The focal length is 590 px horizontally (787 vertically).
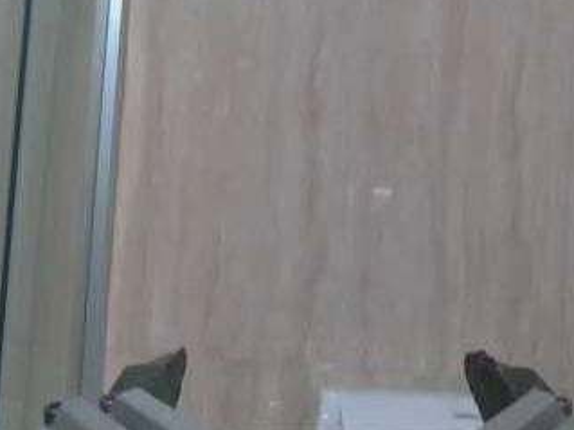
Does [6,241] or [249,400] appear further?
[249,400]

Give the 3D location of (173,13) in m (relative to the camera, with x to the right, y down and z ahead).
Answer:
(-0.211, -0.278, 1.079)

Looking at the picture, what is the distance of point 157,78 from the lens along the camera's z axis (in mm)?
1074

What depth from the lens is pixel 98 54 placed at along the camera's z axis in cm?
103.4

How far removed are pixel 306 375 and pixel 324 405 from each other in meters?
0.143

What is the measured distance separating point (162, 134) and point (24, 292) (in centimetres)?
35.5

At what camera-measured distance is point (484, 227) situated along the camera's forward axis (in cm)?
111.8

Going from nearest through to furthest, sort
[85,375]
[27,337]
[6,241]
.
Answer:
[6,241] < [27,337] < [85,375]

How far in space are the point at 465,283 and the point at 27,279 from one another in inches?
29.70

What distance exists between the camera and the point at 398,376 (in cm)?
109.3

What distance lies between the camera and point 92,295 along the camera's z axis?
40.53 inches

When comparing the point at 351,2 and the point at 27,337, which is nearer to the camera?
the point at 27,337

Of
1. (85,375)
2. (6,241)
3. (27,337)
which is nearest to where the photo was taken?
(6,241)

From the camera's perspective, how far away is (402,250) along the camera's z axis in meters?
1.102

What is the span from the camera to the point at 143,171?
1.067m

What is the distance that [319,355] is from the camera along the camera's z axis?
108.2 cm

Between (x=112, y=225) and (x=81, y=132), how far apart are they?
137 millimetres

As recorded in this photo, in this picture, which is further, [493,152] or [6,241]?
[493,152]

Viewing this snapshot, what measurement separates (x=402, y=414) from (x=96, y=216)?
0.574 meters

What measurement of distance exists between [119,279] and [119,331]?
0.069 meters

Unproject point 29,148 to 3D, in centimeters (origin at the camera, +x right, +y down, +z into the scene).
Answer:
(-33.0, -6.4, 75.6)

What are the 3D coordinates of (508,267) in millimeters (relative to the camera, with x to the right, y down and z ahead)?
(424, 76, 1119)

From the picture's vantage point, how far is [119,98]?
41.99 inches
